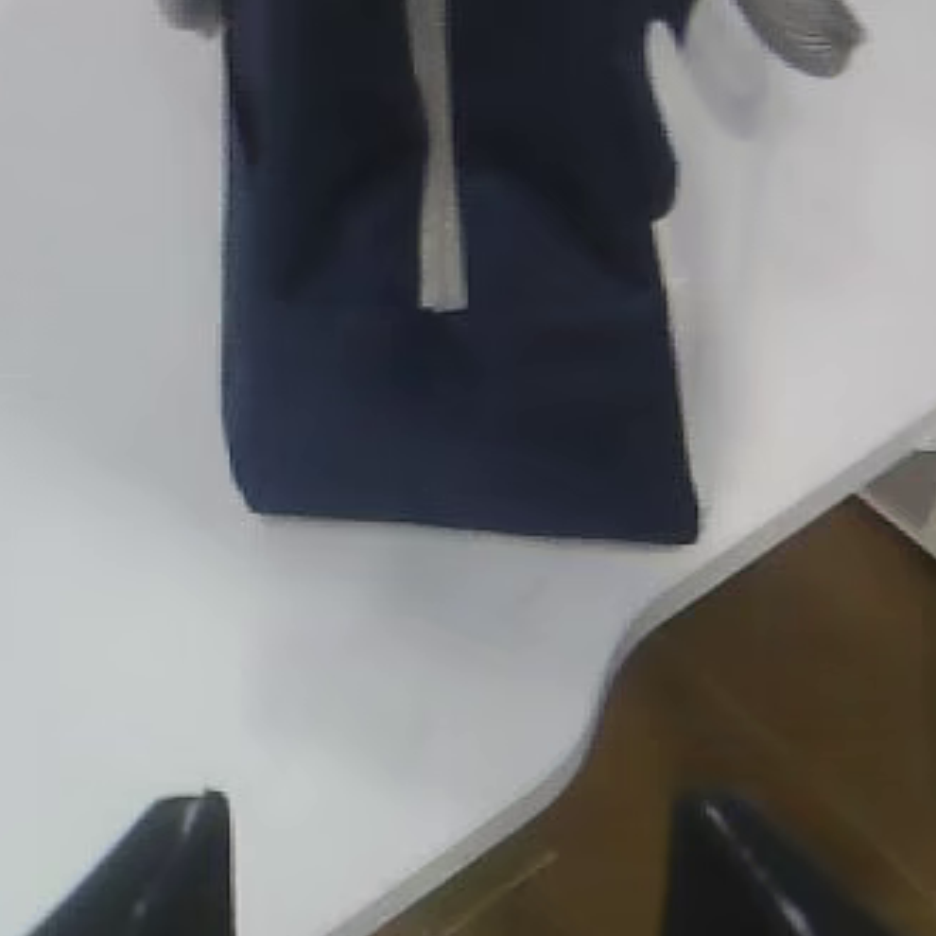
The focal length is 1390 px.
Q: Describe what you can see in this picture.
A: A dark navy item that looks like fabric, with a grey strip down its middle, lies on a white tabletop. Parts of grey objects show near the top edge, and a brown floor is visible beyond the table. Two dark gripper tips poke in at the bottom corners.
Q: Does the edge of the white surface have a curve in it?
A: Yes, it curves.
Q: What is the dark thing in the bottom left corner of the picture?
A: It looks like one of the gripper's finger tips.
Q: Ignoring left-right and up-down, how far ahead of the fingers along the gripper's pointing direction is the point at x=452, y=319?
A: 243 millimetres
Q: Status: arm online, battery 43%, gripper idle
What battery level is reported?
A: 43%
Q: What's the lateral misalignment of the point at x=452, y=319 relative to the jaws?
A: right 4 millimetres
